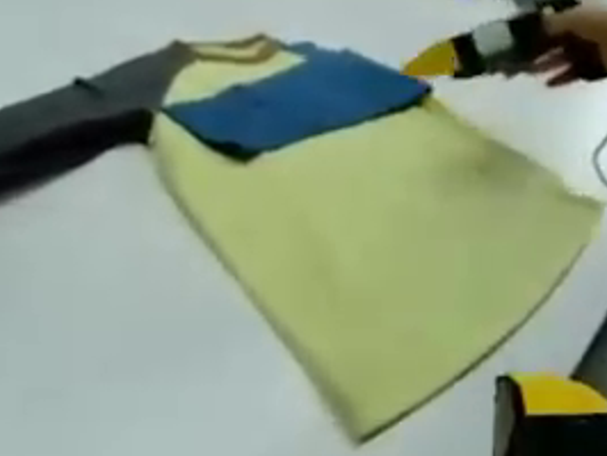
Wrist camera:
camera distance: the spot at column 69, row 418 less than the spot at column 53, row 124? True or false? true
camera distance: the spot at column 375, row 242 less than the spot at column 402, row 30? True or false? true
camera distance: the spot at column 69, row 226 less than the spot at column 58, row 295? True or false? false
depth from camera for the spot at column 272, row 283
(Unit: mm) Roughly is fine. Use a full sentence. The spot at column 272, row 283 appears at a camera distance of 263 millimeters.
Give me the direct distance from the spot at column 53, row 124 to the spot at column 69, row 226. (Unit: mm) Roughly is fine. Use a full sentence. The segment joining the spot at column 53, row 124 and the spot at column 69, row 226 has a length of 119 millimeters.
Can you estimate how far the spot at column 58, row 295 is from the spot at column 402, row 30 in mm? Roughly is fine. Use a full sentence. Measured point to point, the spot at column 402, row 30 and the spot at column 58, row 295 are 734 millimeters apart.
